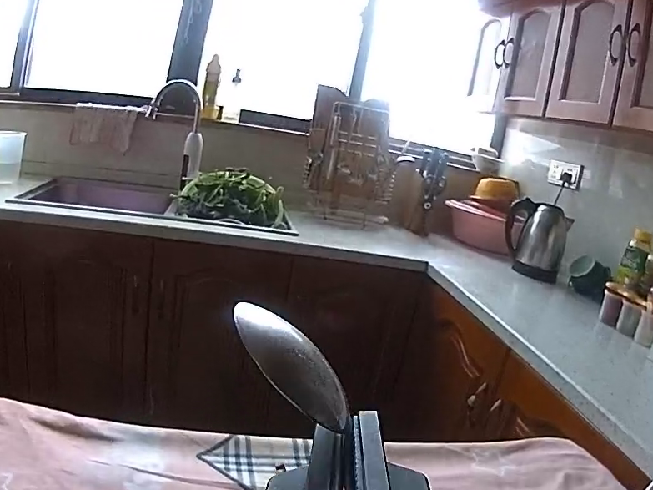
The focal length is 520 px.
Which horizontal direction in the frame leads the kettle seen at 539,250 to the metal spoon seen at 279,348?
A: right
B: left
B: left
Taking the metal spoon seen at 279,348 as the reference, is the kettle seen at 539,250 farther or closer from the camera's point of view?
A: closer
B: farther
B: farther
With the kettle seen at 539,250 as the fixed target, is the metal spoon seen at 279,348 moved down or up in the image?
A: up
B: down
A: up
